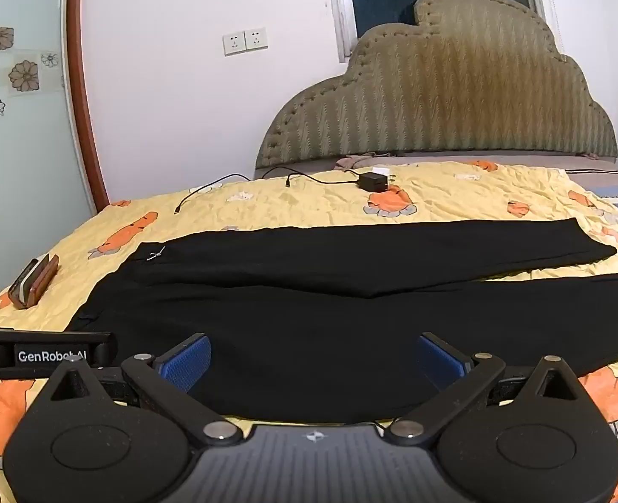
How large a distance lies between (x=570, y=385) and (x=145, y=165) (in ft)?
4.78

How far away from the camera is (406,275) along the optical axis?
0.37 m

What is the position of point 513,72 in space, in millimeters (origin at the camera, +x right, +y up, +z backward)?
(929, 834, -1067)

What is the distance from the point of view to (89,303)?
37.4 centimetres

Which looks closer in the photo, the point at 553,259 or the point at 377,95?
the point at 553,259

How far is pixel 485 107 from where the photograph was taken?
1150 mm

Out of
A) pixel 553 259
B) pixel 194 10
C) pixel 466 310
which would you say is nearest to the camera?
pixel 466 310

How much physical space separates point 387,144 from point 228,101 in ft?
2.19

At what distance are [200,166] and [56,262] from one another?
32.84 inches

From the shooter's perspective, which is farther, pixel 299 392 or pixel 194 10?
pixel 194 10

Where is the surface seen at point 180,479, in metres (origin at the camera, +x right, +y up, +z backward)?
(-0.021, -0.037, -0.039)

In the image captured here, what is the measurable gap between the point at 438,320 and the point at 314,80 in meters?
1.13

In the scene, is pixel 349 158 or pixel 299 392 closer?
pixel 299 392

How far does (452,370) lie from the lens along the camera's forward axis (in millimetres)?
93

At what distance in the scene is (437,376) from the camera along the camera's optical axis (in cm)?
10.3

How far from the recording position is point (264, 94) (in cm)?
114.1

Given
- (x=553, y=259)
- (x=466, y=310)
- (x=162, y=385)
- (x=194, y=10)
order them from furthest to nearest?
(x=194, y=10) → (x=553, y=259) → (x=466, y=310) → (x=162, y=385)

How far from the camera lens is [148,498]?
0.109 ft

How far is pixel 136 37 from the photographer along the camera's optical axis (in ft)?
3.19

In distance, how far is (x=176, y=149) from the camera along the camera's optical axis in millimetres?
1204

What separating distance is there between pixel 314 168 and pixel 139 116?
2.596 ft

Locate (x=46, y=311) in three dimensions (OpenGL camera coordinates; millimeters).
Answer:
(-422, -90, -373)

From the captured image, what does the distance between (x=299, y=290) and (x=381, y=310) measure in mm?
104
